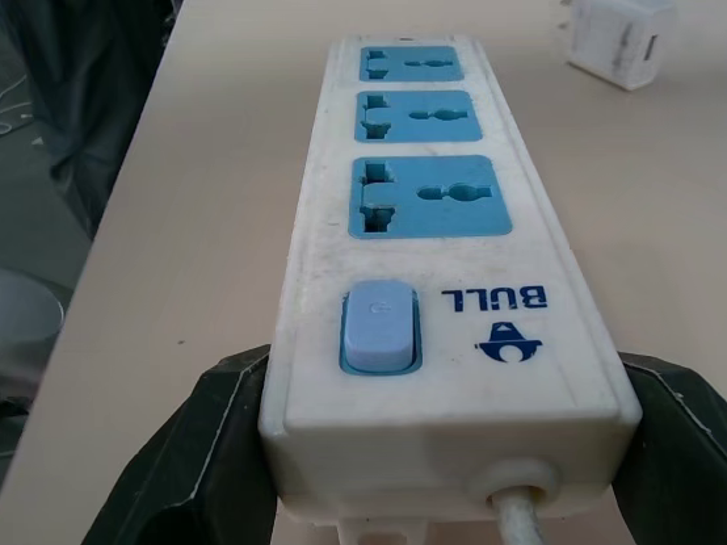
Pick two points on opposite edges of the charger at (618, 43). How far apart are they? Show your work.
Physical size ≈ 4.4 cm
Endpoints: (570, 43), (668, 43)
Size in pixels = 668 - 570 = 98 px
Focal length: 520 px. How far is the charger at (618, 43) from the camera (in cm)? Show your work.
Distance = focal length × physical size / size in pixels = 520 × 4.4 / 98 = 23.3 cm
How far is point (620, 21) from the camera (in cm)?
22.9
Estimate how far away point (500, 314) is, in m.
0.08
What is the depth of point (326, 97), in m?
0.14
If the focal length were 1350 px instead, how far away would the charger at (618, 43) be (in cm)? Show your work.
Distance = focal length × physical size / size in pixels = 1350 × 4.4 / 98 = 60.6 cm
